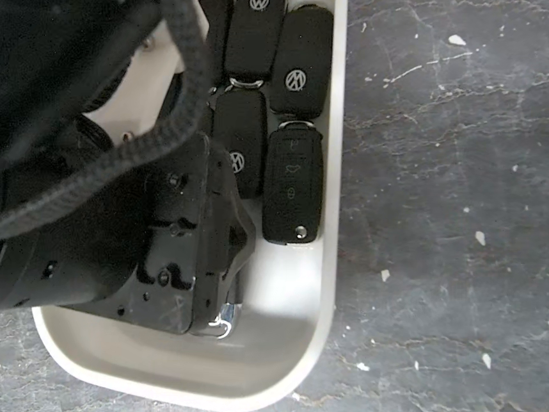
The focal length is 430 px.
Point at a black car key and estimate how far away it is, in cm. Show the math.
Location: (306, 40)
Endpoints: (293, 115), (314, 6)
Apparent size = √((314 − 293)² + (115 − 6)²) = 111 px
Actual size ≈ 6.5 cm
Depth = focal length × actual size ÷ apparent size = 430 × 6.5 ÷ 111 = 25.2 cm
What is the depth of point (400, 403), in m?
0.223
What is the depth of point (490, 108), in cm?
23.4
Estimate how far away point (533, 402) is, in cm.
20.4
